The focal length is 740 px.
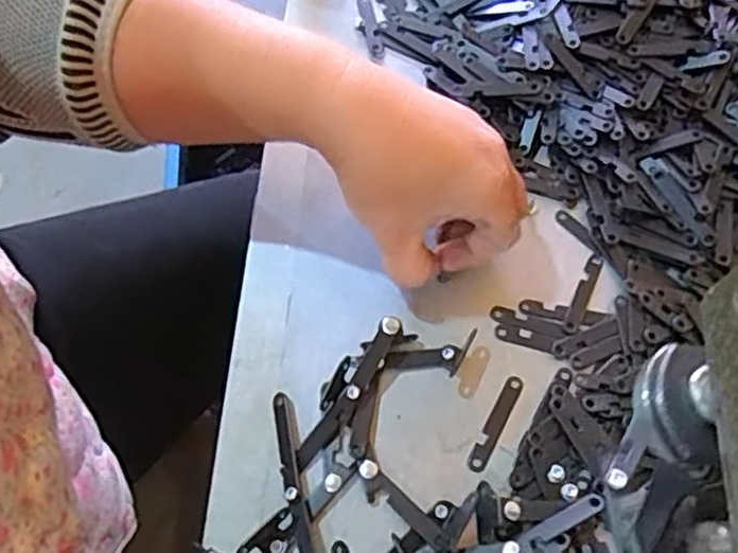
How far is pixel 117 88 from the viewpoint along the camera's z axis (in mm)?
333

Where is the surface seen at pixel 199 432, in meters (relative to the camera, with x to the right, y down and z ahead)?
(-0.154, 0.143, 0.680)

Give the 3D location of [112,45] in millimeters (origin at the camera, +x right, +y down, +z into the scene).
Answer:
(-111, -100, 324)

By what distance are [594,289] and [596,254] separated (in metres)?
0.022

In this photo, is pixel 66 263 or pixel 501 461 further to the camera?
pixel 66 263

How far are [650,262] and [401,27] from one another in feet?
0.693

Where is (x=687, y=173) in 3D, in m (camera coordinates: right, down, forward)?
(0.181, -0.059, 0.417)

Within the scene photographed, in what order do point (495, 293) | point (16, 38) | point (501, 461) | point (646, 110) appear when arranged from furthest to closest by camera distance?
point (646, 110), point (495, 293), point (501, 461), point (16, 38)

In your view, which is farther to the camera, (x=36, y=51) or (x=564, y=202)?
(x=564, y=202)

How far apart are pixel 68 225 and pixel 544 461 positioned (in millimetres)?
375

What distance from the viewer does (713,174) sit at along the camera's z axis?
1.368 feet

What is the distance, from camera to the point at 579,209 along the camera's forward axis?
42.0cm

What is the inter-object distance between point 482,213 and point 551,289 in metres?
0.079

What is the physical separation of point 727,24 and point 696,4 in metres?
0.023

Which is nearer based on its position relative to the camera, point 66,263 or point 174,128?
point 174,128

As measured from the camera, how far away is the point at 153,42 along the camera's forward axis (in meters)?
0.324

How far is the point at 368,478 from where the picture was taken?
0.344m

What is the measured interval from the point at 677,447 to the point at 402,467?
0.681 feet

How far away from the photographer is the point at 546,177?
0.427 meters

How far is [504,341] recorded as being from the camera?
383mm

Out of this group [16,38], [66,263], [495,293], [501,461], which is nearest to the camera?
[16,38]

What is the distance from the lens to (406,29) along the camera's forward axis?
1.539 feet

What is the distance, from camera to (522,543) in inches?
12.89
